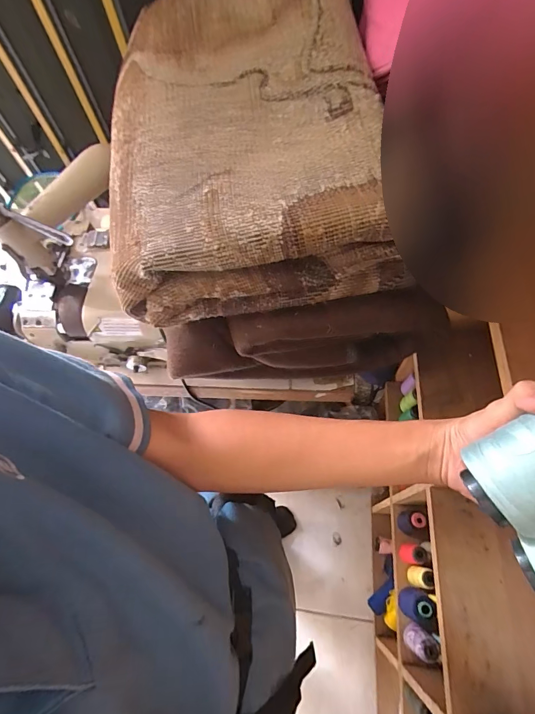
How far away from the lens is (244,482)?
332 millimetres

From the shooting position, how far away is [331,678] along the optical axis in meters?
1.118

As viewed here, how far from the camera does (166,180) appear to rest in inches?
17.62

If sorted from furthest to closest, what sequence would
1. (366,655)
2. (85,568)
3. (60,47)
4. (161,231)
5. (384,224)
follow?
(366,655), (60,47), (161,231), (384,224), (85,568)

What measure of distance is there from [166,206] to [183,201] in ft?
0.068

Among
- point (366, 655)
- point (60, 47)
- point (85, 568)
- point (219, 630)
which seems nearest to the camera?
point (85, 568)

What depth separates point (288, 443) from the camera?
1.055ft

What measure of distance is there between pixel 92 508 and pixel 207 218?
30.1cm

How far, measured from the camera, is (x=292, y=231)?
0.385m

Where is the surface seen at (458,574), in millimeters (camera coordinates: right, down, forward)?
(324, 366, 634)

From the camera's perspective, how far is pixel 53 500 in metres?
0.212

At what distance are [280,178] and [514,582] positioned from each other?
70.1cm

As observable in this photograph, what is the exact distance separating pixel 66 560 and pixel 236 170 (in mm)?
419

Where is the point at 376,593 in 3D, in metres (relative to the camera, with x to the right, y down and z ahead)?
(0.323, 0.693, 1.109)

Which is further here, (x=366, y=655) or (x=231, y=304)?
(x=366, y=655)

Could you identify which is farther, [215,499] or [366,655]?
[366,655]

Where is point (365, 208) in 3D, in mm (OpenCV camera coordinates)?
(99, -151, 374)

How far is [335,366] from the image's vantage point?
62.4 centimetres

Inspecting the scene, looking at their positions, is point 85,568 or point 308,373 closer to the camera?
point 85,568

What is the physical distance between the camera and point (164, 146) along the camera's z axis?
0.481 m

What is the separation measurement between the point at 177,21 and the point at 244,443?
2.068 feet

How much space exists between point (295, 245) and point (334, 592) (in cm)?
118.9

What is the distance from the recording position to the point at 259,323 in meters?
0.505
